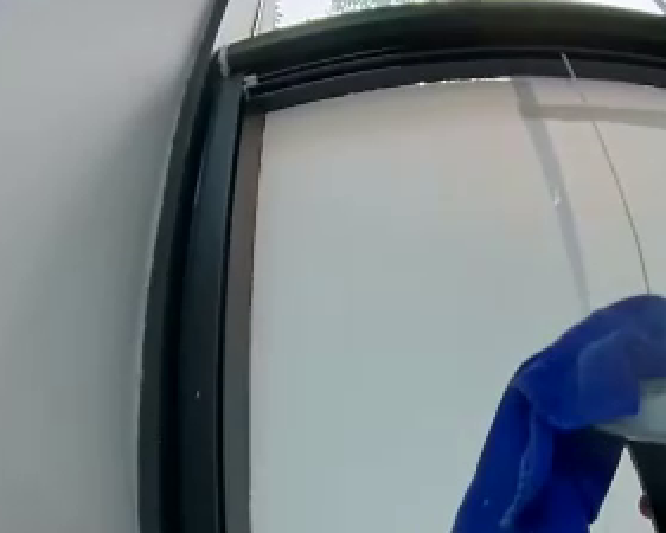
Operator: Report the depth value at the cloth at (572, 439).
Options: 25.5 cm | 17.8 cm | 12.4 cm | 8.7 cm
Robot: 12.4 cm
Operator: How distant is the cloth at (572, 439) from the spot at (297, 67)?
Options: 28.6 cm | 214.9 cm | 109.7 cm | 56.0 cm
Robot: 56.0 cm
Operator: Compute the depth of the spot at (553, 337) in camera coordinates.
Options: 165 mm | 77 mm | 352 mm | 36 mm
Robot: 352 mm
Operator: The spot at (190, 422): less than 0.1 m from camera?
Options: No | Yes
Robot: No
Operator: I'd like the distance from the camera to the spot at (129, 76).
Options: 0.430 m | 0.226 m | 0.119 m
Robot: 0.430 m
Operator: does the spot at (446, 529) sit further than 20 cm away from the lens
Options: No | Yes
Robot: Yes
